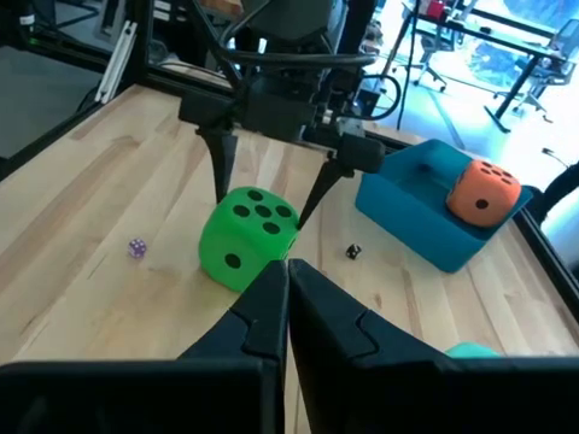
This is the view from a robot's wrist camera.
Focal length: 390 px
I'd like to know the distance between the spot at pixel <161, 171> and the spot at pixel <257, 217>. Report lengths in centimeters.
Approximately 21.6 cm

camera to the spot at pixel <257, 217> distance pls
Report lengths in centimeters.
Approximately 36.9 cm

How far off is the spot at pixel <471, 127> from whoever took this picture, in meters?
Approximately 3.879 m

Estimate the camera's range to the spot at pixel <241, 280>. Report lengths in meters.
Approximately 0.373 m

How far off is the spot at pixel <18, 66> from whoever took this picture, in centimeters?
Approximately 244.2 cm

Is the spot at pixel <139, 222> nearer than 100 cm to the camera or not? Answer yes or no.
Yes

